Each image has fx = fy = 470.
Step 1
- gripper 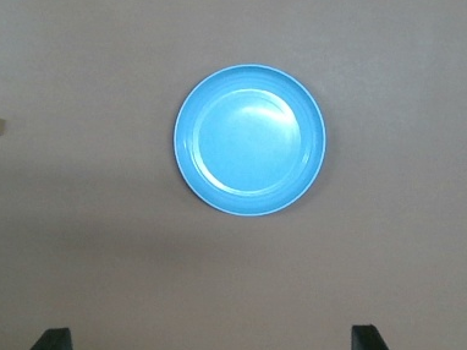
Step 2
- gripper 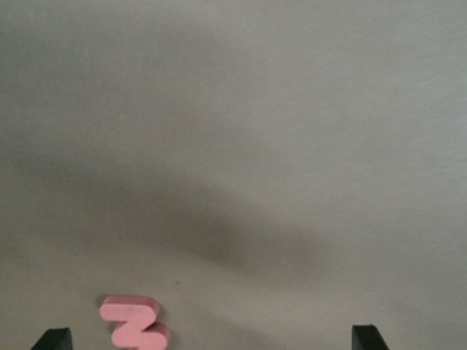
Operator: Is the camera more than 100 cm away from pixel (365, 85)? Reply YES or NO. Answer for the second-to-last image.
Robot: NO
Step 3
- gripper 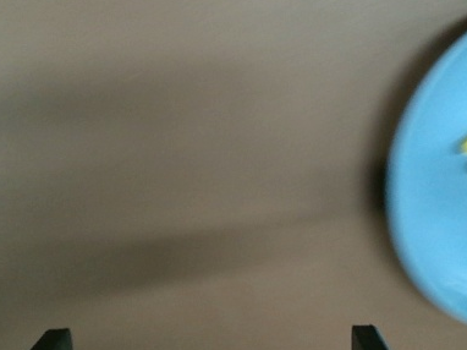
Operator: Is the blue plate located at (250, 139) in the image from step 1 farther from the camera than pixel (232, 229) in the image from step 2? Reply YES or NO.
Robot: YES
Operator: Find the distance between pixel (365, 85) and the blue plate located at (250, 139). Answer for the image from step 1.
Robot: Approximately 16.9 cm
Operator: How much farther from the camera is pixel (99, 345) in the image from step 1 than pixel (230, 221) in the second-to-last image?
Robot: 46.7 cm
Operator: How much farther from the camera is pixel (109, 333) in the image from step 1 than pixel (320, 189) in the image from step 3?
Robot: 40.3 cm
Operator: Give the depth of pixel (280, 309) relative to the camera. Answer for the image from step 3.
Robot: Approximately 29.3 cm
